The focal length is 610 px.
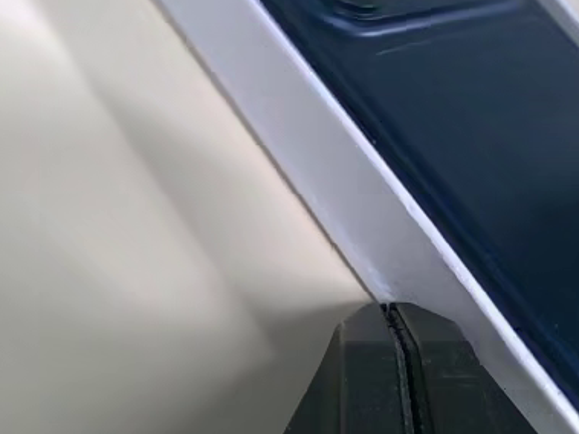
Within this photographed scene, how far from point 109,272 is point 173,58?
0.158ft

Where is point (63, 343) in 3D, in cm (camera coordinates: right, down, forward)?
(-3.2, 1.8, 8.6)

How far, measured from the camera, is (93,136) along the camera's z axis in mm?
108

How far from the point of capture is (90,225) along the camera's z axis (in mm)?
98

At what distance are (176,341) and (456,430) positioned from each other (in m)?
0.047

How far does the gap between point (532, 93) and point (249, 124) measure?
0.179ft

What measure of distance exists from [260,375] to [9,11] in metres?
0.081

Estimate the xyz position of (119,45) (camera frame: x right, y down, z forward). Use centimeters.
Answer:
(-3.3, -3.3, 12.2)

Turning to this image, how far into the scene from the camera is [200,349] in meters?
0.092

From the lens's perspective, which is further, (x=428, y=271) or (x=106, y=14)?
(x=106, y=14)

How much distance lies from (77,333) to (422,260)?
5.2 centimetres

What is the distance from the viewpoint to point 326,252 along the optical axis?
105mm

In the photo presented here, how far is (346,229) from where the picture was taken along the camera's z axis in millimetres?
102

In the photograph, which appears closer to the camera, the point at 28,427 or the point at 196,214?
the point at 28,427

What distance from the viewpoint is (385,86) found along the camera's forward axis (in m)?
0.102

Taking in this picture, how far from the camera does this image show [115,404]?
0.083m

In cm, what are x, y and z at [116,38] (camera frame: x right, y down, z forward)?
(-3.3, -3.4, 12.2)

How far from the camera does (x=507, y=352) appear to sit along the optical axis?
0.083 metres

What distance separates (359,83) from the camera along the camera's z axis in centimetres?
10.1

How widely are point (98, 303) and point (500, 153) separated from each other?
70 millimetres

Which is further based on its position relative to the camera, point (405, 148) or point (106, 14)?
point (106, 14)

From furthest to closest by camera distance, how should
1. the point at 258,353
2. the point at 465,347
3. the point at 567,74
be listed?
1. the point at 567,74
2. the point at 258,353
3. the point at 465,347

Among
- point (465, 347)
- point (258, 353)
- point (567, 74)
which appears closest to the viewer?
point (465, 347)
